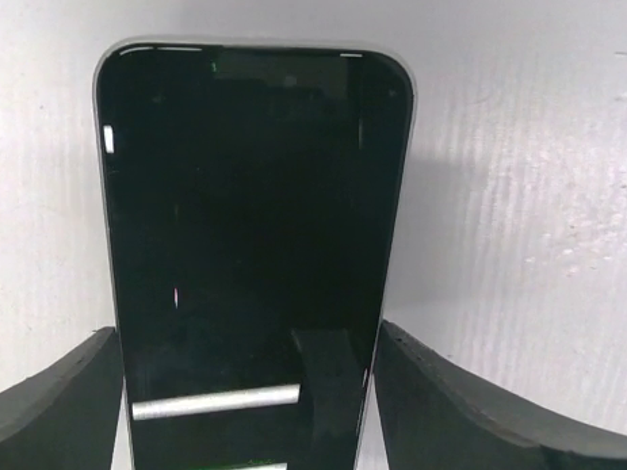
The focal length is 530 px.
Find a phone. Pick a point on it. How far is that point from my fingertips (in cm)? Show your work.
Where the fingertips would meet: pixel (249, 337), depth: about 14.9 cm
Phone: pixel (255, 159), depth: about 12.2 cm
Forward = object depth - fingertip depth = 12.2 - 14.9 = -2.7 cm
Right of the fingertips: about 0.1 cm
Down from the fingertips: about -4.4 cm
Straight-line distance = sqrt(forward^2 + right^2 + down^2) = sqrt((-2.7)^2 + 0.1^2 + (-4.4)^2) = 5.2 cm
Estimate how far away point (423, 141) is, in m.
0.144
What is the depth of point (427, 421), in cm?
10.4
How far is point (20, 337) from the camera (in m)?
0.188
